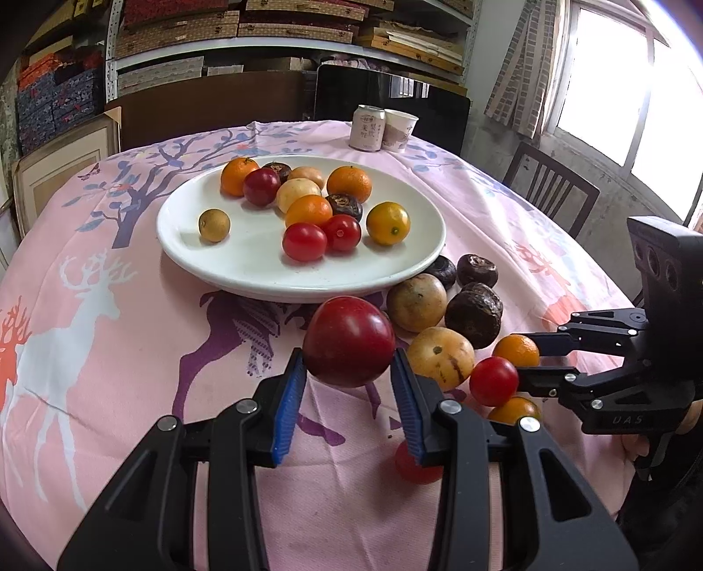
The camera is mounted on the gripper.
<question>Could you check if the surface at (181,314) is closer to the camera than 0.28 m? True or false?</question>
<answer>True</answer>
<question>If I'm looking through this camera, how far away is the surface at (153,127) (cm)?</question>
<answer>73.2 cm</answer>
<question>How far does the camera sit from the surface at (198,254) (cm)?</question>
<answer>18.5 cm</answer>
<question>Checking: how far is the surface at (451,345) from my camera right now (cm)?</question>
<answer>14.5 cm</answer>
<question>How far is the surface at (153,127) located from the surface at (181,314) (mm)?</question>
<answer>1108 mm</answer>
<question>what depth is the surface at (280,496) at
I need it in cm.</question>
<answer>9.9 cm</answer>
